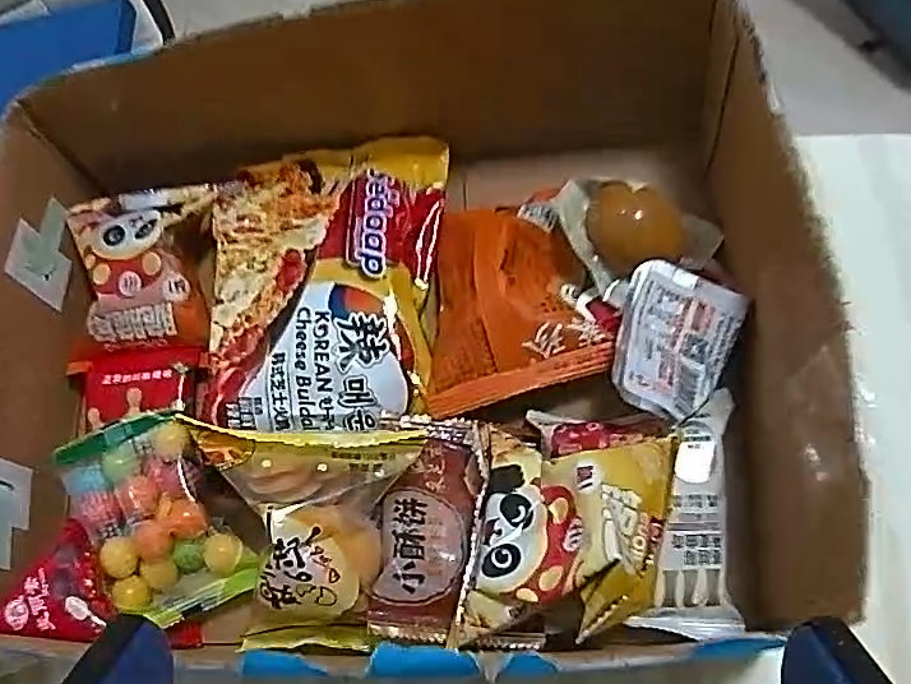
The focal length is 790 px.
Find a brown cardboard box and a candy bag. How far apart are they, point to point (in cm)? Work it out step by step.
Brown cardboard box: pixel (546, 86), depth ≈ 33.1 cm
Candy bag: pixel (327, 240), depth ≈ 33.4 cm
Difference in the image plane ≈ 11.9 cm
Depth difference = 33.4 - 33.1 = 0.3 cm
Distance = √(difference in the image plane² + depth difference²) = √(11.9² + 0.3²) = 11.9 cm
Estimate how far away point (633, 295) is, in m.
0.305
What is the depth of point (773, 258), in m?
0.270
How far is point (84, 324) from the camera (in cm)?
37.1
